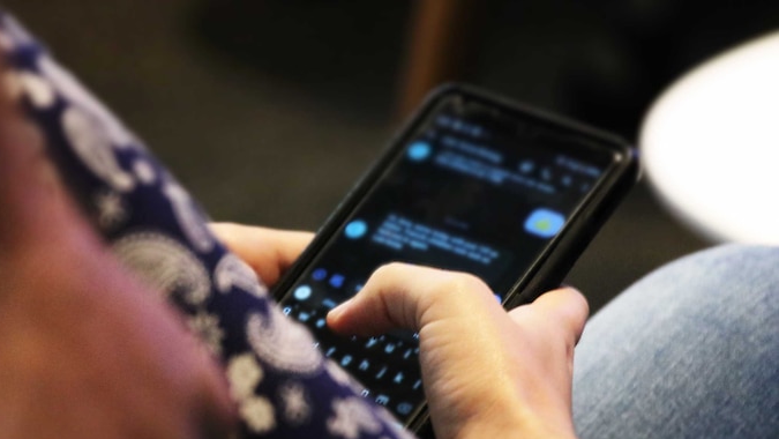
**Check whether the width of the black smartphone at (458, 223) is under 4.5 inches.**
Yes

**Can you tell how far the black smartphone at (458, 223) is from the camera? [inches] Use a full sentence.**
The z-distance from the camera to the black smartphone at (458, 223) is 21.4 inches.

